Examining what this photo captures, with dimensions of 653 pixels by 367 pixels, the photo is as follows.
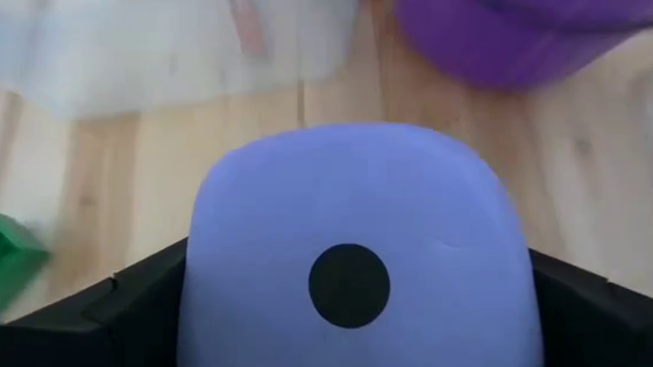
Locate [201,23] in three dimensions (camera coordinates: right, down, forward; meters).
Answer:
(-0.077, -0.098, 0.231)

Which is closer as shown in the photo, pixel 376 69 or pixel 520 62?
pixel 520 62

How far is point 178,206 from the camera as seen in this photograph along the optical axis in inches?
7.68

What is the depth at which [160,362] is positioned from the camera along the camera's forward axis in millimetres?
74

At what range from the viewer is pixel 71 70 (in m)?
0.222

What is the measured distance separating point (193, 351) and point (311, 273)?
28 mm

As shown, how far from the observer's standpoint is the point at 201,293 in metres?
0.076

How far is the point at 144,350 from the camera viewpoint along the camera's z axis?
0.069 meters

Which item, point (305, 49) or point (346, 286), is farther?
point (305, 49)

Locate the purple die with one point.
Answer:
(359, 265)

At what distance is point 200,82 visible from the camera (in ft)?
0.715

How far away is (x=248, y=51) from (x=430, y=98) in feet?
0.352

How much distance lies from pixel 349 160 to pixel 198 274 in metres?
0.039

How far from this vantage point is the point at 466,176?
79 mm

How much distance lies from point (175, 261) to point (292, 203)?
29 mm

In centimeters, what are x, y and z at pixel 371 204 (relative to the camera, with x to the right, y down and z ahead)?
(0.9, 0.4, 7.8)

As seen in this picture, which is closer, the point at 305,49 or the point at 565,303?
the point at 565,303

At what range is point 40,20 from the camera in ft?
0.768
